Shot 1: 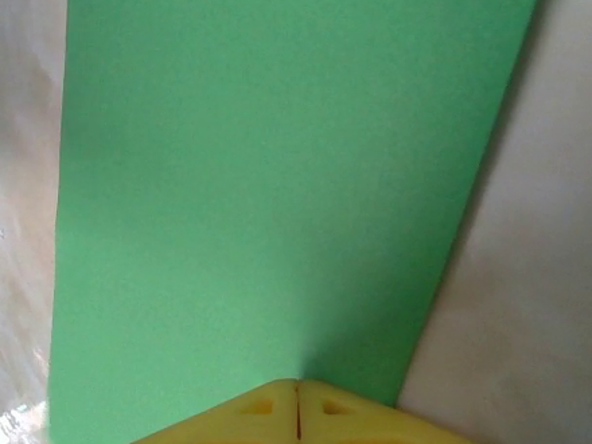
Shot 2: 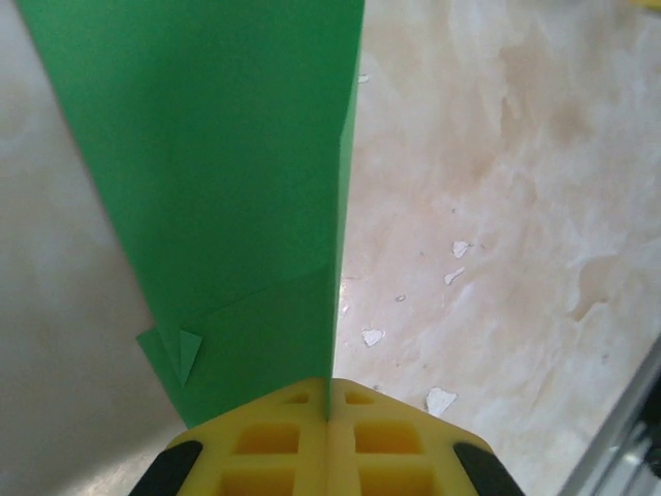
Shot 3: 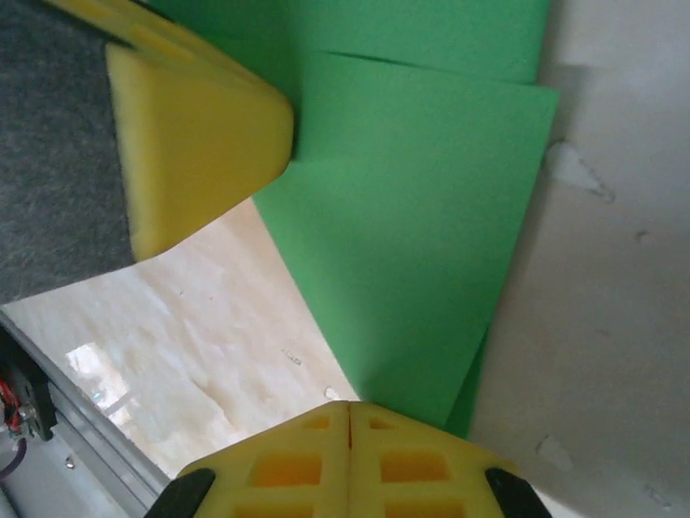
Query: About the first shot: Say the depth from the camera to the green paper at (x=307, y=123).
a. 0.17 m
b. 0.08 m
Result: b.
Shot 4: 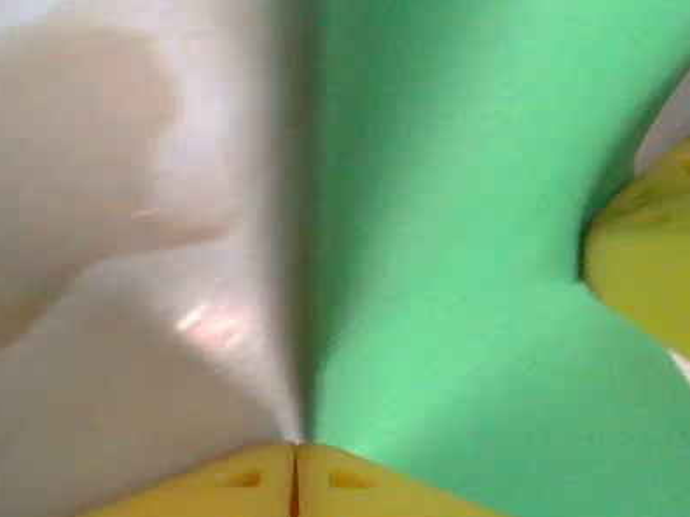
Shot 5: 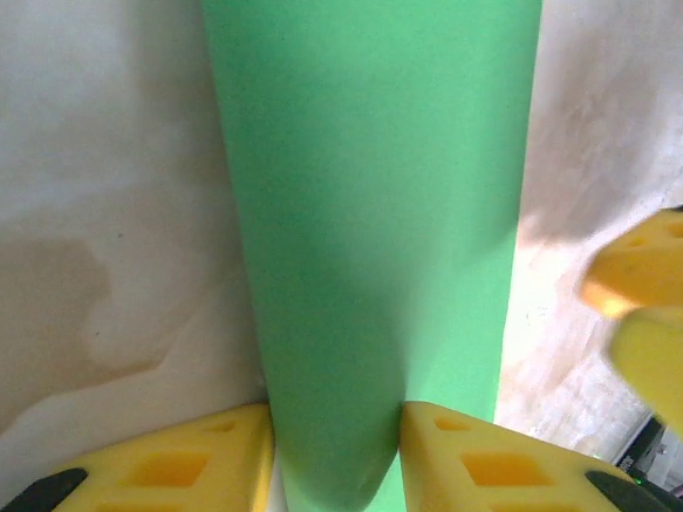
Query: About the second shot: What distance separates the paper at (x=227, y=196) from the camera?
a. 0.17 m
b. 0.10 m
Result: b.
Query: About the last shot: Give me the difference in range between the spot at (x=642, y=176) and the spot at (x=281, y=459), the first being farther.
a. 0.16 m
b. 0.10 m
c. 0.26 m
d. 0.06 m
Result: b.
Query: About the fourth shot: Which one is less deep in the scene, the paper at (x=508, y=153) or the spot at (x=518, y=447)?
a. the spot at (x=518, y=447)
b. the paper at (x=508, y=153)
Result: b.
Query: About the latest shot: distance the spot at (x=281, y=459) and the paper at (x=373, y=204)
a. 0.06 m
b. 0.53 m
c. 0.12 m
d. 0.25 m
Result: a.
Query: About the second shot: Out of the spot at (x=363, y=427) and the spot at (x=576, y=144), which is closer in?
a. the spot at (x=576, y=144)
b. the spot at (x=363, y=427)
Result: b.
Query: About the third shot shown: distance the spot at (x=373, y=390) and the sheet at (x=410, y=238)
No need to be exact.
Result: 0.04 m
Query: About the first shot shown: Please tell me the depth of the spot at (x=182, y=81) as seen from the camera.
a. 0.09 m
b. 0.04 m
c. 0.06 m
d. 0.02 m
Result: a.
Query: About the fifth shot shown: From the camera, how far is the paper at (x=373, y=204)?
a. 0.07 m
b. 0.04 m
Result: a.
